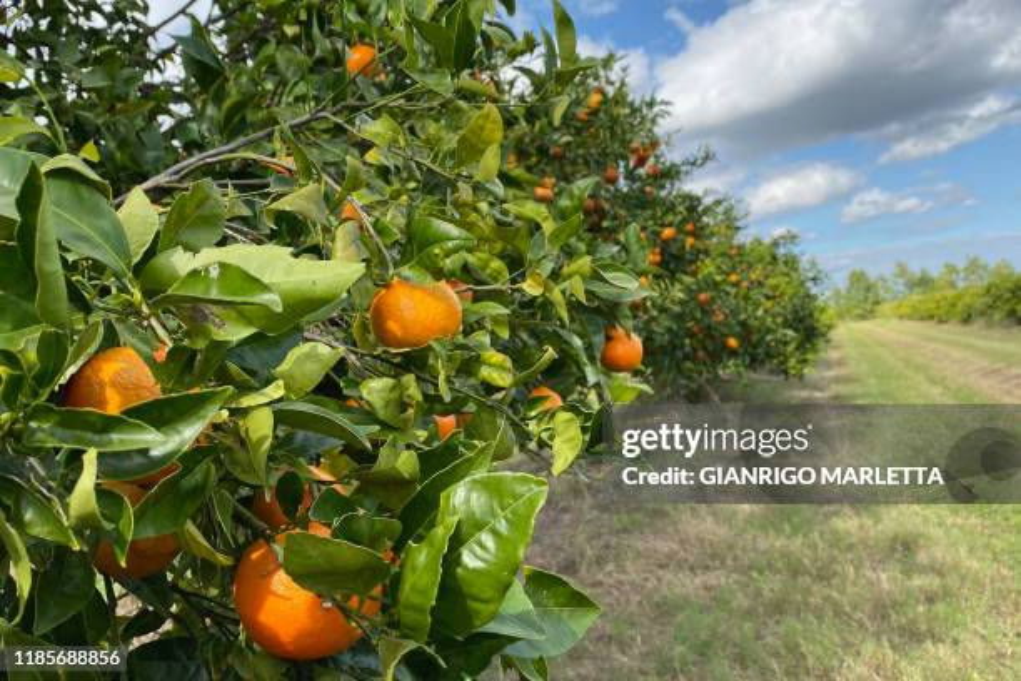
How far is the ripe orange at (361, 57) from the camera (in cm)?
155.4
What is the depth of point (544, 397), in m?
1.156
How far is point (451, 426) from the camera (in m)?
1.128
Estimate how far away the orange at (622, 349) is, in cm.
160.1
